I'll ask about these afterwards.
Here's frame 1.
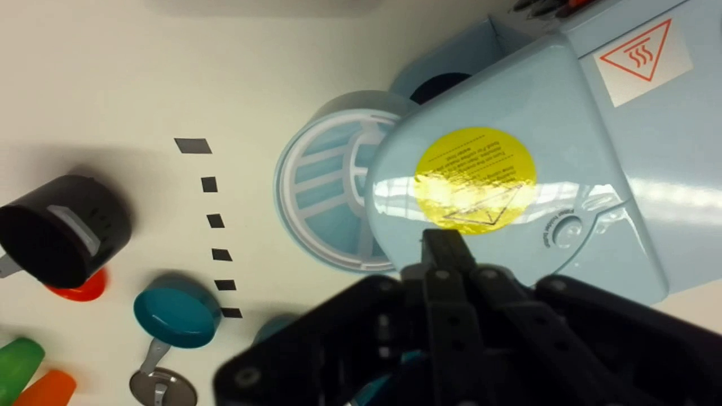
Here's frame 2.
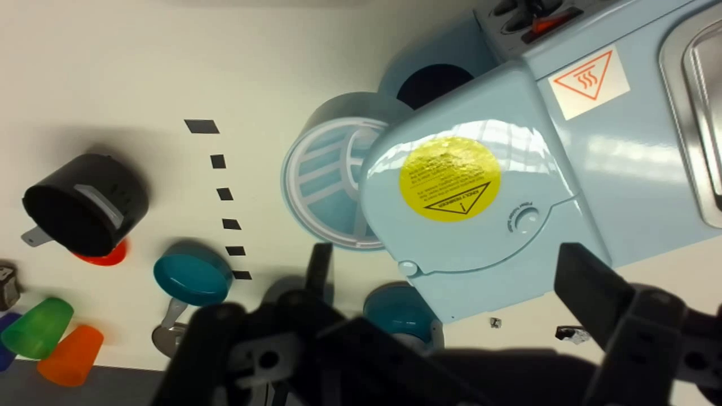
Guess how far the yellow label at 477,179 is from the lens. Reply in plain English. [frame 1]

The distance from the camera to the yellow label at 477,179 is 22.3 cm.

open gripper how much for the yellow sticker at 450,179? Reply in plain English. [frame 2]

The width of the yellow sticker at 450,179 is 6.4 cm.

